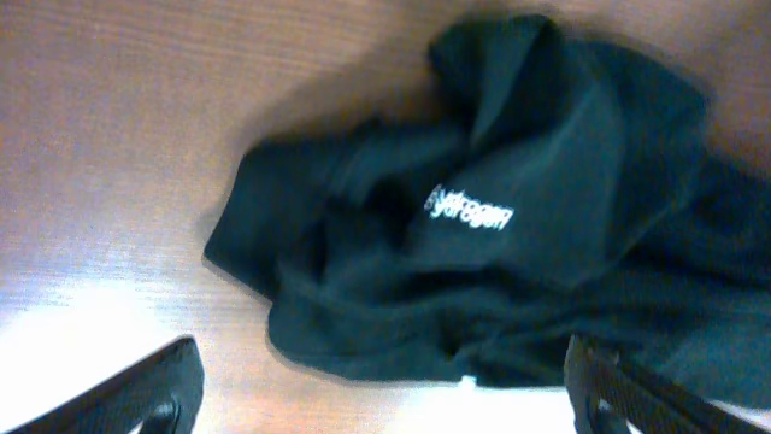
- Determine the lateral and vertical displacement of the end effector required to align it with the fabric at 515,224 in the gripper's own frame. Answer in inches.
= right 2.7 and down 0.9
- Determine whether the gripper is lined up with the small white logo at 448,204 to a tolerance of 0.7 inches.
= No
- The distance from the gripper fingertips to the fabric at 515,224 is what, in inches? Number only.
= 5.3
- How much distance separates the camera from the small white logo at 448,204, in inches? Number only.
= 7.5
